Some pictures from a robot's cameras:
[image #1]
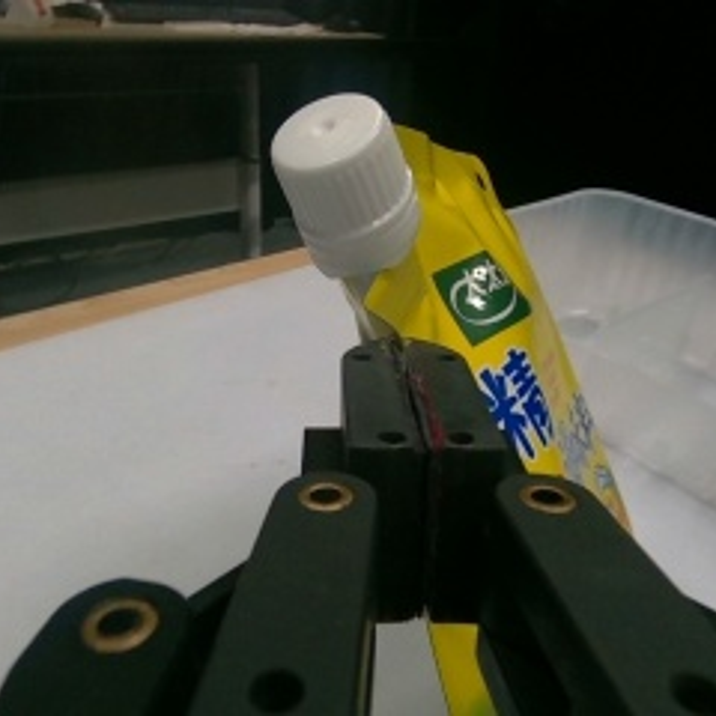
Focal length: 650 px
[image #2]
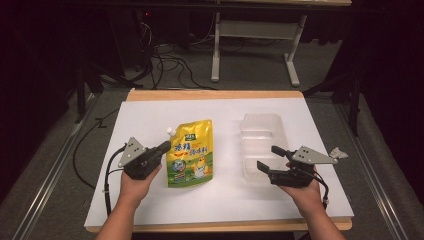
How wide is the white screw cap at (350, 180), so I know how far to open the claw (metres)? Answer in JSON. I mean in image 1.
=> {"estimate_m": 0.023}
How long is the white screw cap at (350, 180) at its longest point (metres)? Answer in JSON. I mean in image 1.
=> {"estimate_m": 0.035}
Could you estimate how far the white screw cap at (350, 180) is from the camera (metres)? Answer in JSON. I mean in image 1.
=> {"estimate_m": 0.115}
